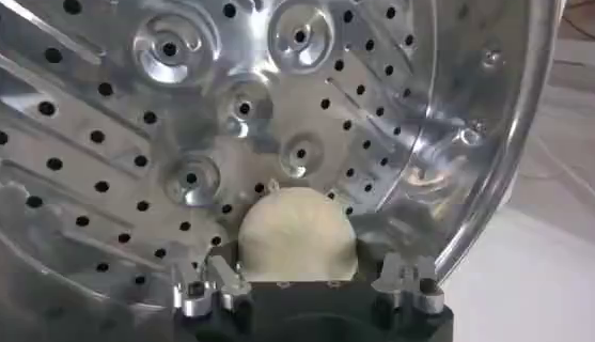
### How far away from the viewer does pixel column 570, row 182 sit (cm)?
Its depth is about 69.1 cm.

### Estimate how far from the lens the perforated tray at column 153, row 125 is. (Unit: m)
Roughly 0.180 m.

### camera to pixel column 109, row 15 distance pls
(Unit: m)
About 0.152 m.

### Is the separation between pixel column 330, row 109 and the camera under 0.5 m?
Yes

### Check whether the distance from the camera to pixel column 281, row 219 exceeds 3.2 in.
Yes

